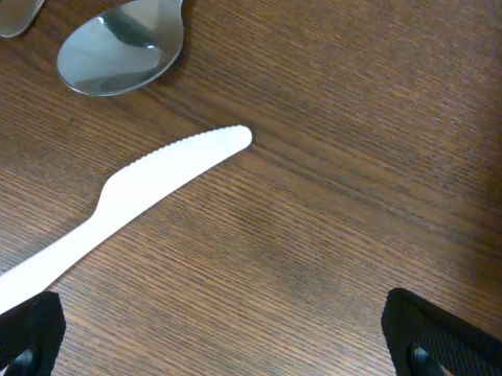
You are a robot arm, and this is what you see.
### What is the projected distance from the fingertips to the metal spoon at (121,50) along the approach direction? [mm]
91 millimeters.

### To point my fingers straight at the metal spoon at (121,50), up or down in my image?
Up.

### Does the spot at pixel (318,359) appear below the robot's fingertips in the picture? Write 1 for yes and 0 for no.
1.

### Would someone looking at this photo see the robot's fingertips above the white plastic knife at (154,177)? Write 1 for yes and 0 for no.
0.

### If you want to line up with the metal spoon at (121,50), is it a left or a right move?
Left.

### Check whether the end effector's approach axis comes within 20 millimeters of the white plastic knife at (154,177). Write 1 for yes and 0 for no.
0

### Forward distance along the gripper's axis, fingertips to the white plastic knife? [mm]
76 millimeters.

